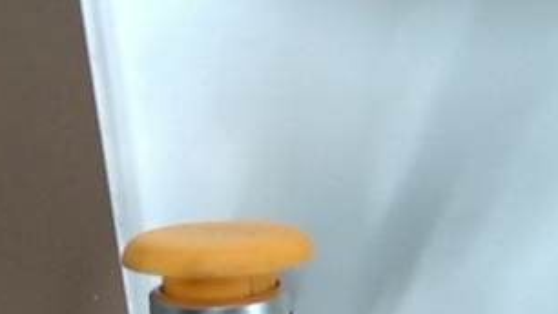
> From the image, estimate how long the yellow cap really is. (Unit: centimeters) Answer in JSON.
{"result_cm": 3.7}
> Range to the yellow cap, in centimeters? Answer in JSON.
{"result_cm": 13.8}
